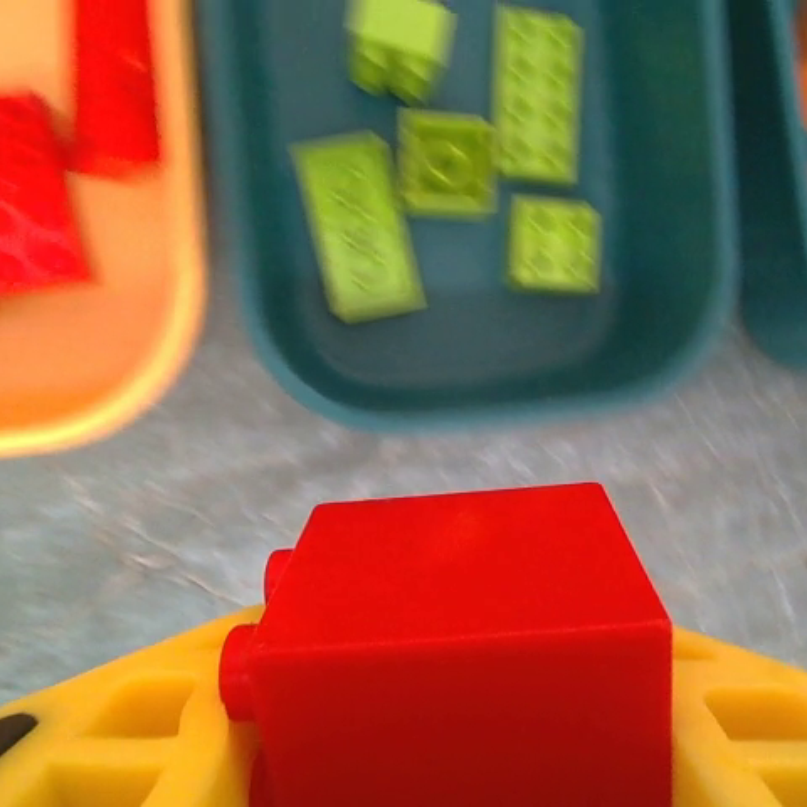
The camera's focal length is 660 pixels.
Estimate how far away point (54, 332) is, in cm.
23.7
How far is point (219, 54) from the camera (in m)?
0.19
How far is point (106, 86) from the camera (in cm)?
21.6
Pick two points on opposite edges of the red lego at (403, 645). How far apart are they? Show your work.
Real span: about 4.3 cm
Edges: (226, 645), (669, 645)
Span in the image = 669 - 226 = 443 px
